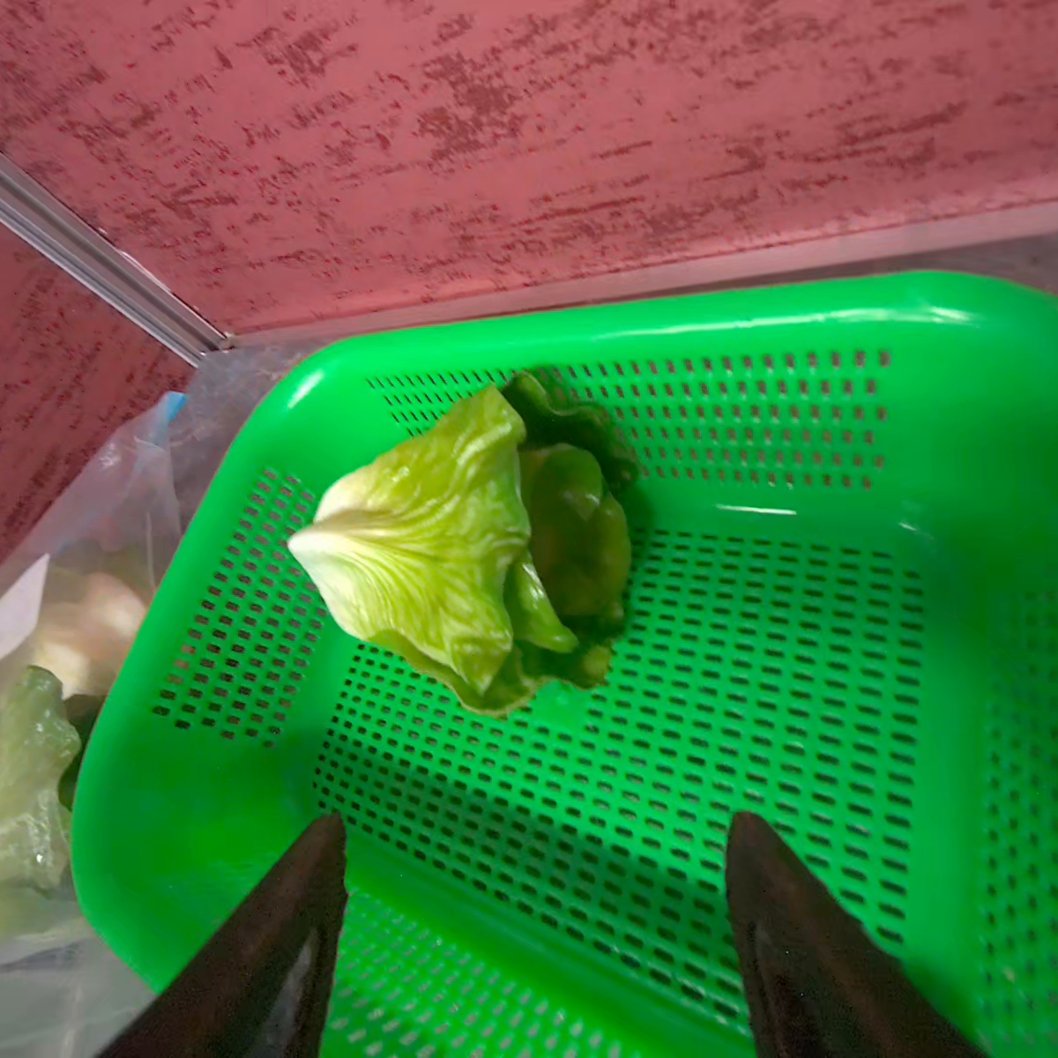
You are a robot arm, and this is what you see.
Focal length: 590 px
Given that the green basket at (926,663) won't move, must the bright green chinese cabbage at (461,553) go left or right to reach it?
right
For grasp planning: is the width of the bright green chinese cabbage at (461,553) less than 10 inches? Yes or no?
yes
